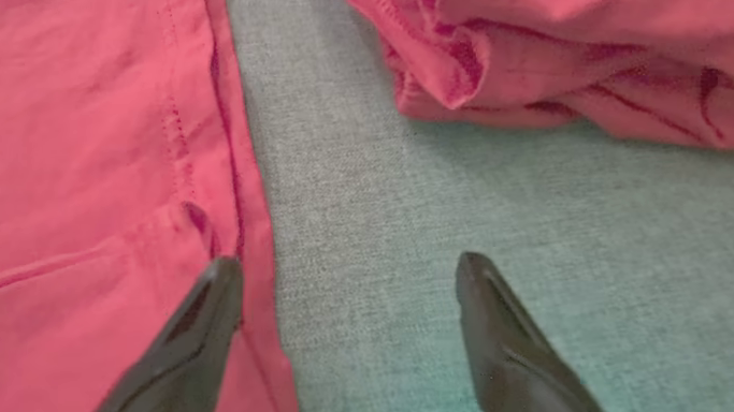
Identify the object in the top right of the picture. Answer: It is a crumpled piece of pinkish-red cloth.
Does the camera see the spot at pixel column 686, row 3 at a greater distance than the spot at pixel column 22, row 61? Answer: nope
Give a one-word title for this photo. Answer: Fabric
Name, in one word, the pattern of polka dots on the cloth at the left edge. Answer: Plain
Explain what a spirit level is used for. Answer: A spirit level is used to check whether a surface is perfectly horizontal or vertical.
How far into the scene is the spot at pixel column 689, row 352, counting from the camera? Give it in millimetres. Number only. Answer: 125
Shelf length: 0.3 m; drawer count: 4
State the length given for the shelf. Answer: The shelf's length is given as 0.3 m.
Quick one: the spot at pixel column 487, row 237 or the hem at column 211, row 70, which is farther out from the camera? Answer: hem at column 211, row 70
Find which of the spot at pixel column 0, row 75 and the spot at pixel column 517, row 59 lies farther from the camera. Answer: spot at pixel column 0, row 75
